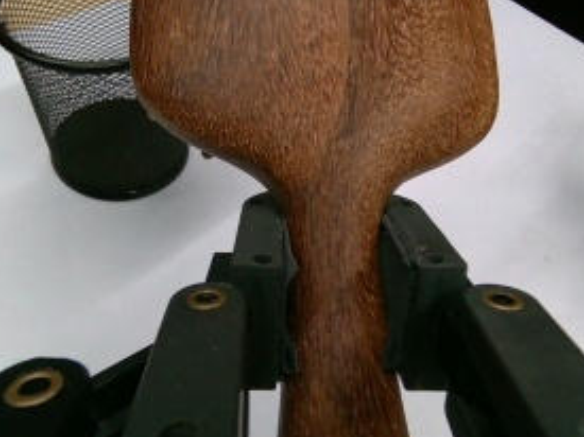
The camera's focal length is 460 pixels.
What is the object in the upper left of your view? It is a black mesh cup, like a pen holder.
distance from pixel 92,43 to the hairbrush at 315,94? Roughly 19.8 cm.
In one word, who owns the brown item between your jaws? Unknown
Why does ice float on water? Ice floats because it is less dense than liquid water.
Range to the hairbrush at 315,94? Roughly 9.9 cm from the viewpoint.
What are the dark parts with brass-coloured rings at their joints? Your gripper's fingers
